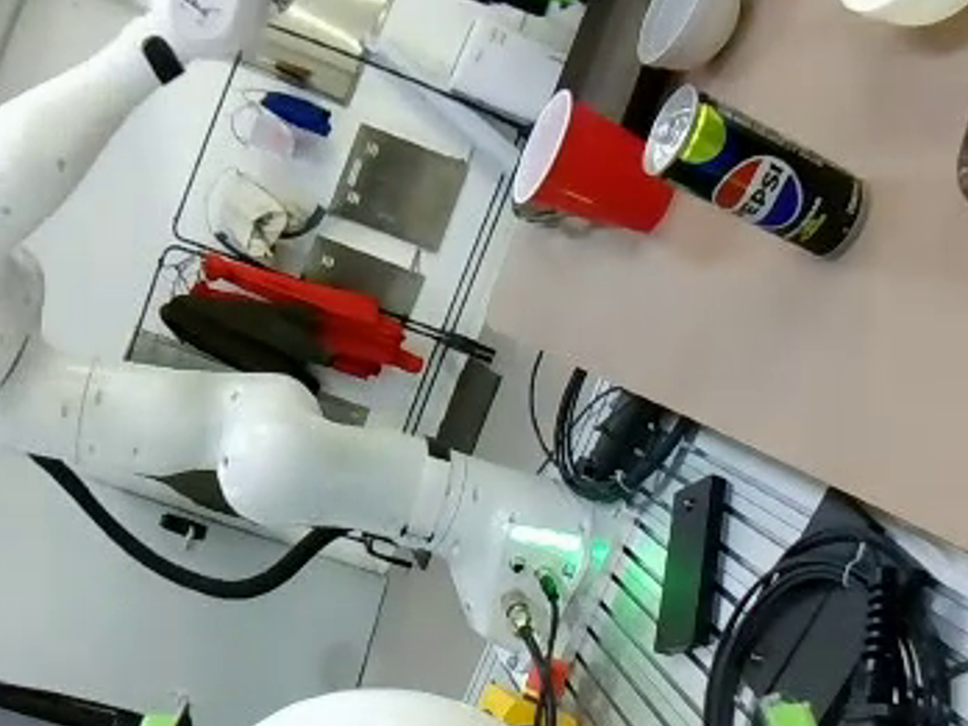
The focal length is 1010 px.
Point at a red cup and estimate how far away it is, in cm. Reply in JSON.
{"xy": [585, 159], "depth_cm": 75.4}
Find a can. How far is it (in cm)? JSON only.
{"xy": [719, 154], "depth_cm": 47.7}
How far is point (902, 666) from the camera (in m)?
0.55
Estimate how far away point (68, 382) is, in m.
0.92
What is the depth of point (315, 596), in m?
4.92
